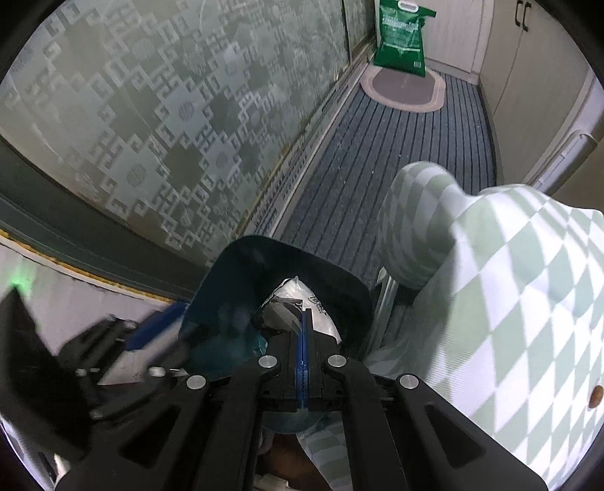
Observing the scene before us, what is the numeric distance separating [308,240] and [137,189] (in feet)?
1.456

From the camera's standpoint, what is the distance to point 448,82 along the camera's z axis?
2.427 ft

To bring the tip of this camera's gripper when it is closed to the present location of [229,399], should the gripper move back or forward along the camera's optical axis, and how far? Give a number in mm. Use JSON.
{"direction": "back", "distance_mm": 70}

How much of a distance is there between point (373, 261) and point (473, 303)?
0.490 meters

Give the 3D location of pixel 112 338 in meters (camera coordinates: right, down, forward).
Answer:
(-0.138, 0.061, 0.118)

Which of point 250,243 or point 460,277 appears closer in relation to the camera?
point 460,277

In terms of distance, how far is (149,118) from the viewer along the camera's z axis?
195 mm

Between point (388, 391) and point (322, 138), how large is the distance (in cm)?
71.8

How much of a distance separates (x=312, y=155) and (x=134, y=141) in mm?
524

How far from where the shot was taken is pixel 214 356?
13.52 inches

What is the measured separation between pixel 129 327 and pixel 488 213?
0.243 meters

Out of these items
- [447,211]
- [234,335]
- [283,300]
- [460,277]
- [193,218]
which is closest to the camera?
[460,277]

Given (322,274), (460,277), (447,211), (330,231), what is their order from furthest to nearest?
(330,231)
(322,274)
(447,211)
(460,277)

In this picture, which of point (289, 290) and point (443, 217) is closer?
point (443, 217)

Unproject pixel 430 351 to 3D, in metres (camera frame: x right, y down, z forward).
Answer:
(0.059, 0.044, 0.087)

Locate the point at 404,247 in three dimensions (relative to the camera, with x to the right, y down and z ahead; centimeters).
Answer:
(8.7, -0.6, 18.4)

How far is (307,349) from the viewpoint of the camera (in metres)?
0.094

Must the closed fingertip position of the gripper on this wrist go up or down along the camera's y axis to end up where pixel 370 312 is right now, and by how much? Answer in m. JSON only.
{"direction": "down", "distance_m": 0.029}

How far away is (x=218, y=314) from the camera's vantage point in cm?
35.4

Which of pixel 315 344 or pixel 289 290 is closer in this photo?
pixel 315 344

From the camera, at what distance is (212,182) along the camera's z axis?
350 millimetres

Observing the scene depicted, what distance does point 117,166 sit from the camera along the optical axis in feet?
0.603

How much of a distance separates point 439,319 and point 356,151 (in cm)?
69.1

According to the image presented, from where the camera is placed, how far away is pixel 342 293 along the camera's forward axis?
1.018 ft

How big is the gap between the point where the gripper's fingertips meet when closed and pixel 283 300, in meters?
0.017

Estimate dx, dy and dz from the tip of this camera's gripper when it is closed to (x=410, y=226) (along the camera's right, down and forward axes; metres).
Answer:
(0.084, -0.058, 0.038)

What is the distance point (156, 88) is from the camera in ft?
0.592
